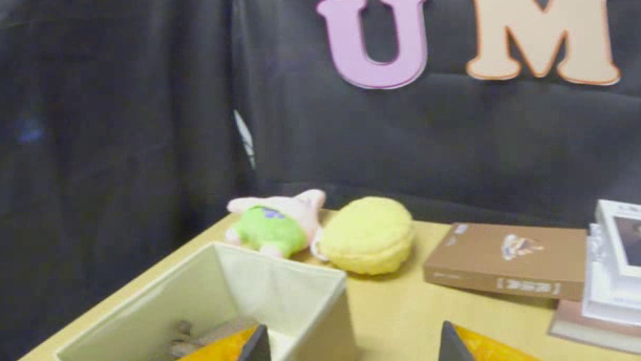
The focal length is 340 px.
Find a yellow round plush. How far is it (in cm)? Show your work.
Position in the image: (365, 242)
Edges: (320, 236), (412, 236)
Apparent span = 412 − 320 = 92 px
Actual span ≈ 15.7 cm
Depth = focal length × actual span ÷ apparent span = 340 × 15.7 ÷ 92 = 58.0 cm
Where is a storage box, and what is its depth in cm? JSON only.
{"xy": [230, 282], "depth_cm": 43.9}
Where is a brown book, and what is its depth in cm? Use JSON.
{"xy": [500, 258], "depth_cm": 51.4}
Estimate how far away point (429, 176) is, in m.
0.897
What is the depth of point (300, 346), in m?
0.271
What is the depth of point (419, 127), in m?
0.852
